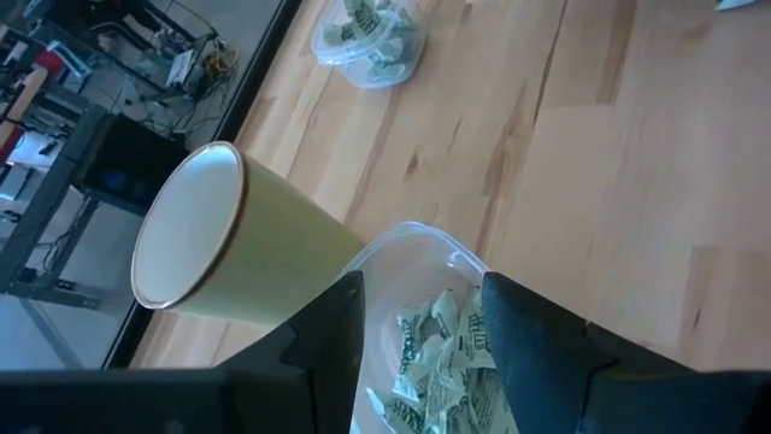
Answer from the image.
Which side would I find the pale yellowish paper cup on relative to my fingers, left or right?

left

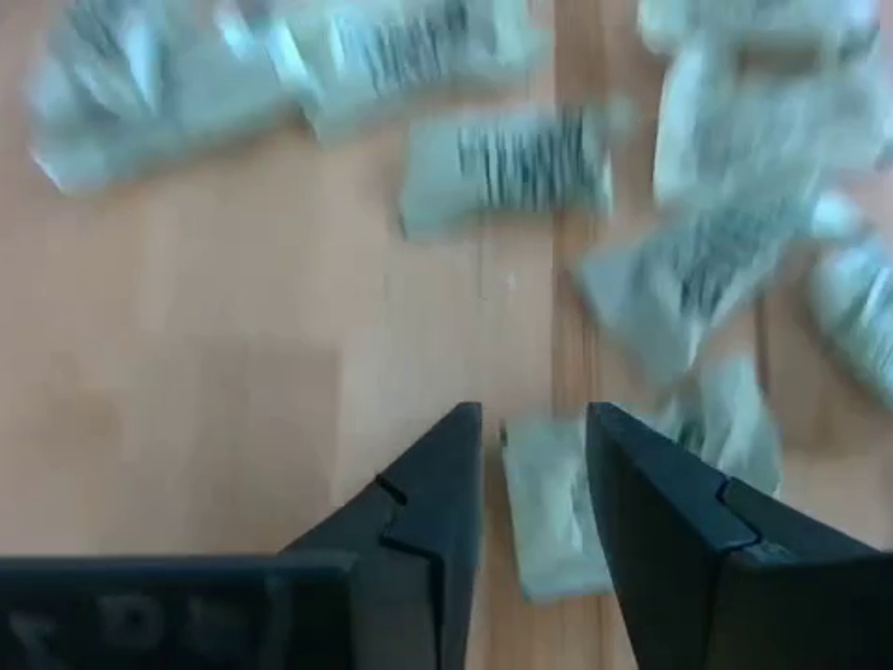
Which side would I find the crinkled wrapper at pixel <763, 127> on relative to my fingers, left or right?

right

